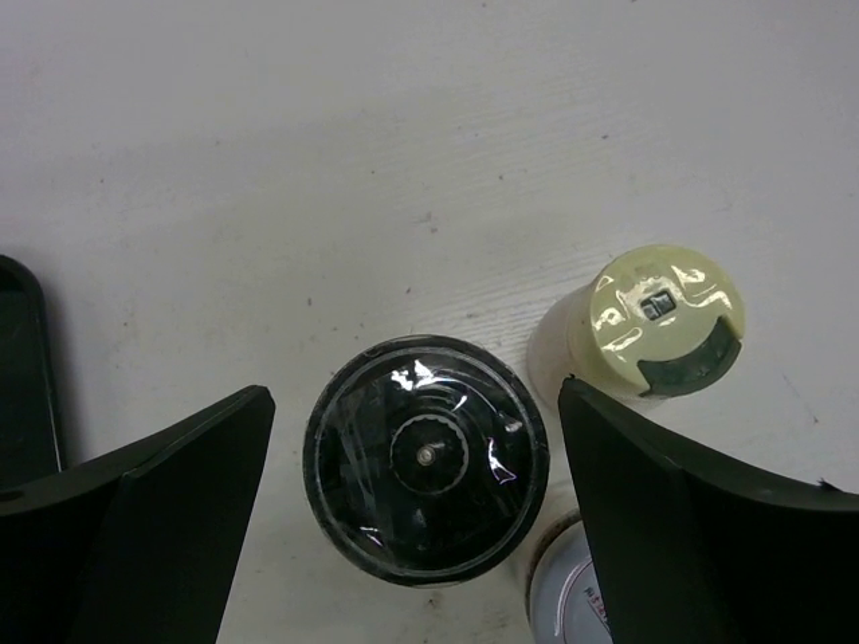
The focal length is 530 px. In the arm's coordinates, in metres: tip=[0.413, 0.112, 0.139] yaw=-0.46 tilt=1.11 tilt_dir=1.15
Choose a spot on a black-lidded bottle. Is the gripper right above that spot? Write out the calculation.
Black-lidded bottle: pixel (427, 476)
Spot straight below the gripper: (414, 395)
Gap right in the picture ≈ 0.005 m
Gap up in the picture ≈ -0.022 m
Picture right, in the arm's axes = (cos(yaw), sin(yaw)) = (cos(-0.46), sin(-0.46)) = (0.896, -0.444)
Picture up, in the arm's axes = (-sin(yaw), cos(yaw)) = (0.444, 0.896)
Move = gap right · picture right + gap up · picture up = 0.005 · (0.896, -0.444) + (-0.022) · (0.444, 0.896) = (-0.005, -0.022) m
Goal = tip + move = (0.413, 0.112) + (-0.005, -0.022) = (0.408, 0.090) m
Length of the move = √((-0.005)² + (-0.022)²) = 0.023 m
Lined up (within 0.02 m)? 0.023 ≥ 0.02, so no
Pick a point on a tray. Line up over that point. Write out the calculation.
Tray: pixel (20, 361)
Spot straight below the gripper: (414, 395)
Gap right in the picture ≈ -0.231 m
Gap up in the picture ≈ 0.035 m
Picture right, in the arm's axes = (cos(yaw), sin(yaw)) = (cos(-0.46), sin(-0.46)) = (0.896, -0.444)
Picture up, in the arm's axes = (-sin(yaw), cos(yaw)) = (0.444, 0.896)
Move = gap right · picture right + gap up · picture up = -0.231 · (0.896, -0.444) + 0.035 · (0.444, 0.896) = (-0.191, 0.134) m
Goal = tip + move = (0.413, 0.112) + (-0.191, 0.134) = (0.222, 0.246) m
Length of the move = √((-0.191)² + 0.134²) = 0.233 m
Lined up before moving (within 0.02 m)? 0.233 ≥ 0.02, so no
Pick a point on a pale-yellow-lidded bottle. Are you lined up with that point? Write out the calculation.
Pale-yellow-lidded bottle: pixel (658, 322)
Spot straight below the gripper: (414, 395)
Gap right in the picture ≈ 0.073 m
Gap up in the picture ≈ 0.021 m
Picture right, in the arm's axes = (cos(yaw), sin(yaw)) = (cos(-0.46), sin(-0.46)) = (0.896, -0.444)
Picture up, in the arm's axes = (-sin(yaw), cos(yaw)) = (0.444, 0.896)
Move = gap right · picture right + gap up · picture up = 0.073 · (0.896, -0.444) + 0.021 · (0.444, 0.896) = (0.075, -0.014) m
Goal = tip + move = (0.413, 0.112) + (0.075, -0.014) = (0.488, 0.098) m
Length of the move = √(0.075² + (-0.014)²) = 0.076 m
Lined up (within 0.02 m)? 0.076 ≥ 0.02, so no
